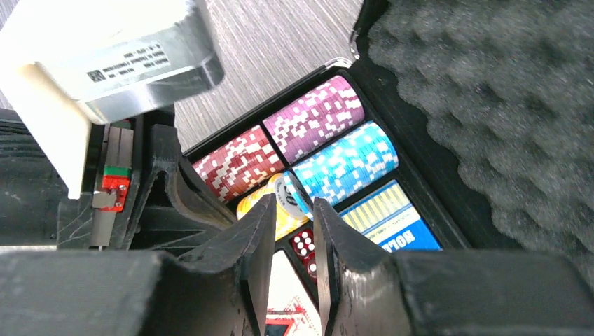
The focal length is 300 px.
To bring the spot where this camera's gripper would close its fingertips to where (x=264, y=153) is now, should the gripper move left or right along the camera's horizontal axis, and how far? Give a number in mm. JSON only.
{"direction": "left", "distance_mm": 21}

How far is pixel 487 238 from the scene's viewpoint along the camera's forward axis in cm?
19.5

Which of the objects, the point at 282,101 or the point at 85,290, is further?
the point at 282,101

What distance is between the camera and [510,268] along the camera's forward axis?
33 mm

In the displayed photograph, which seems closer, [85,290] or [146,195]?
[85,290]

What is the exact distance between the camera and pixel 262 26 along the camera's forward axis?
0.287 metres

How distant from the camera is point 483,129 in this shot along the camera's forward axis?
0.173 m

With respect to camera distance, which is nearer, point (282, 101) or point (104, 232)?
point (104, 232)

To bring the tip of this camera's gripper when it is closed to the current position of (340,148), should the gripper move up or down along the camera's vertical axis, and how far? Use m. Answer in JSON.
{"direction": "up", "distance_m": 0.031}

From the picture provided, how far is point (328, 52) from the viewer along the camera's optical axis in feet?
0.901

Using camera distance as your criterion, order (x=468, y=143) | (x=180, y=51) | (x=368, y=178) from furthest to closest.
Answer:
(x=368, y=178) > (x=468, y=143) > (x=180, y=51)

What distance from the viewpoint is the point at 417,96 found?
20.4cm

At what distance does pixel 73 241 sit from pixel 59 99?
0.206 feet

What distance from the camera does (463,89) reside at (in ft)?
0.566

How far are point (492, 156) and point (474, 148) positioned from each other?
0.013 meters

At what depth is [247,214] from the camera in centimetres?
11.5

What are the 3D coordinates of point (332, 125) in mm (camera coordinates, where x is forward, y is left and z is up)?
(219, -24, 31)

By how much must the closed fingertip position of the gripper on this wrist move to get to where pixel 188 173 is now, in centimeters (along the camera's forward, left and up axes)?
(1.7, 5.7, 1.4)

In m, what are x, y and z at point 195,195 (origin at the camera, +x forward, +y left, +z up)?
(0.166, 0.057, -0.015)

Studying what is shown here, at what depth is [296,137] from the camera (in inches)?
8.51

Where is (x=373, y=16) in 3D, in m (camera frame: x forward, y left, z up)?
(0.199, -0.050, 0.101)

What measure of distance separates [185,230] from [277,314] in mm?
90

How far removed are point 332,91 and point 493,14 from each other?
10.6cm

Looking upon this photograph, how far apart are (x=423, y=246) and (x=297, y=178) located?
0.100 metres

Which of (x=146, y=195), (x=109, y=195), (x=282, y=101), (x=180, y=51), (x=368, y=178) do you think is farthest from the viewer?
(x=282, y=101)

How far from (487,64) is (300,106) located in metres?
0.117

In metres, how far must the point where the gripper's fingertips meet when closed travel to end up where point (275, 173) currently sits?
0.082
